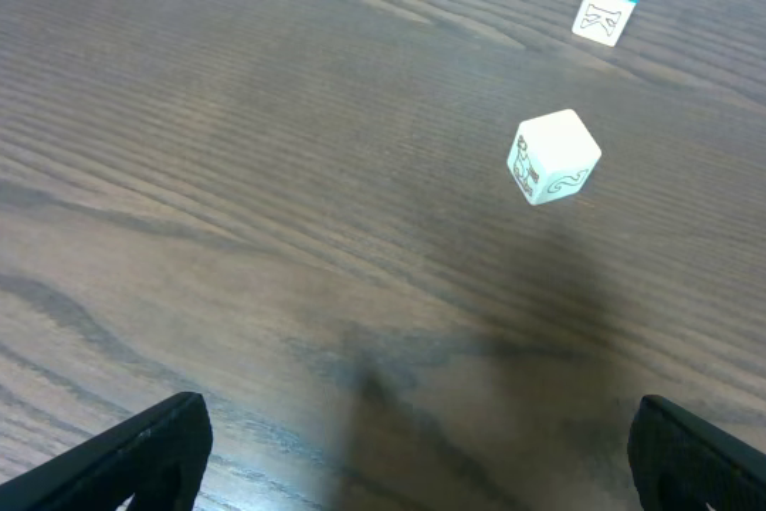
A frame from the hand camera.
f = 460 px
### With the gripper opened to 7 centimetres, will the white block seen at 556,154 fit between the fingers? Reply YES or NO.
YES

